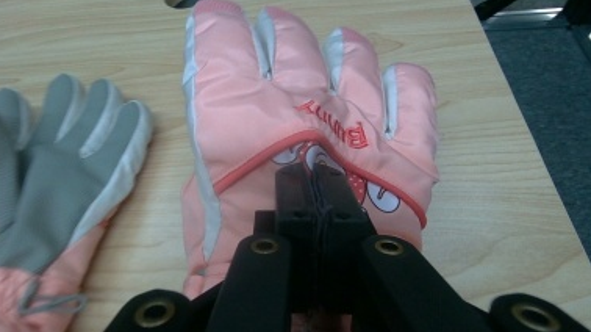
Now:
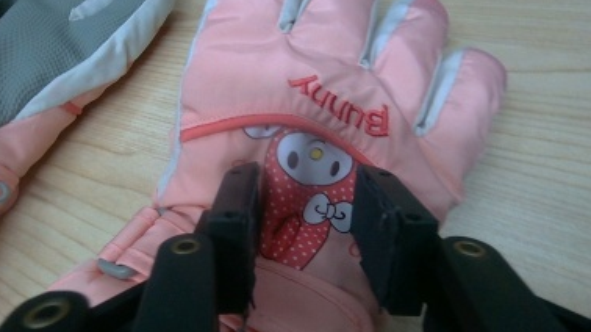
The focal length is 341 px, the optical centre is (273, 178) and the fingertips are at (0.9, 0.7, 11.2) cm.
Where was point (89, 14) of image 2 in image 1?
[96, 149]
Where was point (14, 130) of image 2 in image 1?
[73, 252]
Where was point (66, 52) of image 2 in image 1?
[92, 182]
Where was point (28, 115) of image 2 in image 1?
[80, 237]
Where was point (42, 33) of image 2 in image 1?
[70, 173]
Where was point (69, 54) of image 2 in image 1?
[94, 183]
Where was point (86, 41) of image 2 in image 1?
[102, 170]
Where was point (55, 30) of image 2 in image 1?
[77, 168]
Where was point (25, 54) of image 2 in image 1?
[65, 192]
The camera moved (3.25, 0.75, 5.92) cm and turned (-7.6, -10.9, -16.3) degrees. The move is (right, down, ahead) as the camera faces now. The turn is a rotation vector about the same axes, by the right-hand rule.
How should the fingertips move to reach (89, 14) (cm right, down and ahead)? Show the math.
In image 1: (96, 149)
Lens distortion: small
With the camera's turn undone = (96, 149) rotated by (7.6, 10.9, 16.3) degrees = (188, 69)
Shift in x = 188 − 89 = 99 px
Pixels from centre = 188 − 273 = -85 px
Depth = (focal length × move right − pixels from centre × move ahead) ÷ shift = (341 × 3.25 − (-85) × 5.92) ÷ 99 = (1108.25 − (-503.2)) ÷ 99 = 1611.45 ÷ 99 = 16.3 cm
Right of the camera = (x − centre x) × depth ÷ focal length = (89 − 273) × 16.3 ÷ 341 = -8.8 cm
Down from the camera = (y − centre y) × depth ÷ focal length = (14 − 178) × 16.3 ÷ 341 = -7.8 cm
From the fingertips = (right, down, depth) − fingertips = (-8.8, -7.8, 16.3) − (0.9, 0.7, 11.2) = (-9.7, -8.5, 5.1) cm
If I closed now, would that point be between the fingertips? no
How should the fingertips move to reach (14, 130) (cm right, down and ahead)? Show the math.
In image 1: (73, 252)
Lens distortion: small
With the camera's turn undone = (73, 252) rotated by (7.6, 10.9, 16.3) degrees = (148, 157)
Shift in x = 148 − 14 = 134 px
Pixels from centre = 148 − 273 = -125 px
Depth = (focal length × move right − pixels from centre × move ahead) ÷ shift = (341 × 3.25 − (-125) × 5.92) ÷ 134 = (1108.25 − (-740)) ÷ 134 = 1848.25 ÷ 134 = 13.8 cm
Right of the camera = (x − centre x) × depth ÷ focal length = (14 − 273) × 13.8 ÷ 341 = -10.5 cm
Down from the camera = (y − centre y) × depth ÷ focal length = (130 − 178) × 13.8 ÷ 341 = -1.9 cm
From the fingertips = (right, down, depth) − fingertips = (-10.5, -1.9, 13.8) − (0.9, 0.7, 11.2) = (-11.4, -2.6, 2.6) cm
If I closed now, would that point be between the fingertips? no
